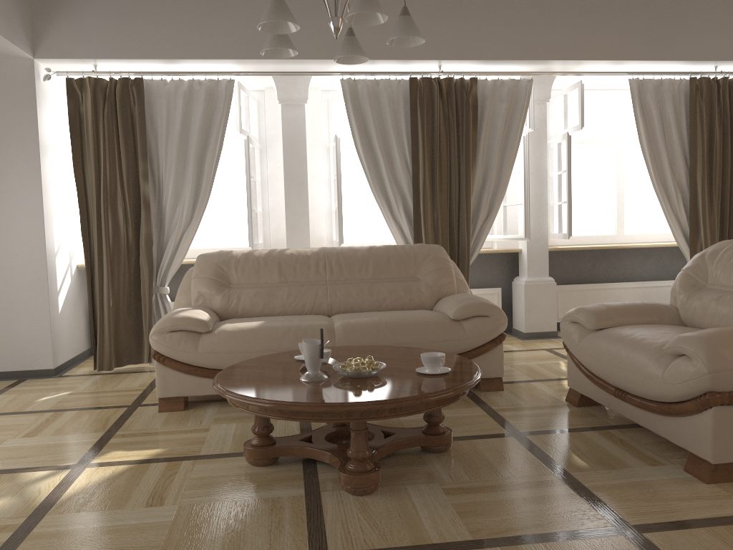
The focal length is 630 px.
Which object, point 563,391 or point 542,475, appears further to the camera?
point 563,391

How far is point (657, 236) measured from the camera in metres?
6.29

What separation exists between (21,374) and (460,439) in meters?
3.40

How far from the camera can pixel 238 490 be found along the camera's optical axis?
2475 millimetres

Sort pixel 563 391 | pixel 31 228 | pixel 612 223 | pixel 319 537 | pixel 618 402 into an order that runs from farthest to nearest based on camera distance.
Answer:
pixel 612 223 → pixel 31 228 → pixel 563 391 → pixel 618 402 → pixel 319 537

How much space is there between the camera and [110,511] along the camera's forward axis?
7.62 ft

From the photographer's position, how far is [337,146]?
5.17 m

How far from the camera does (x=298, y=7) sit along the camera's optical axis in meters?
4.74

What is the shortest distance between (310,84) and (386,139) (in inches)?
35.9

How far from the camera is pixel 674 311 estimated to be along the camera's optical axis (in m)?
3.39

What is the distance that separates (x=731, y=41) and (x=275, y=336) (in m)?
4.45

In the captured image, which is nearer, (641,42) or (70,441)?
(70,441)

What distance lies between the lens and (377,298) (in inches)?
167

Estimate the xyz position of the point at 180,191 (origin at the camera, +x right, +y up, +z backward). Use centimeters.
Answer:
(-144, 65, -492)

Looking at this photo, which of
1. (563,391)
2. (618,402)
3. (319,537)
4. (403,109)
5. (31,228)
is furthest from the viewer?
(403,109)

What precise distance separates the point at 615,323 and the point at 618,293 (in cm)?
296

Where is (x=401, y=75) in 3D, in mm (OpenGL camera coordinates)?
(281, 1582, -5039)

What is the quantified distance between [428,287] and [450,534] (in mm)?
2354

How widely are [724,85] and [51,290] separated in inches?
222

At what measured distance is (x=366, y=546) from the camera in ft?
6.58

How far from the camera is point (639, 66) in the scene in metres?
5.31

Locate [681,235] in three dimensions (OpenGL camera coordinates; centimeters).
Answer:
(269, 33, -542)

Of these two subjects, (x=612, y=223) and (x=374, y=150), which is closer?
(x=374, y=150)
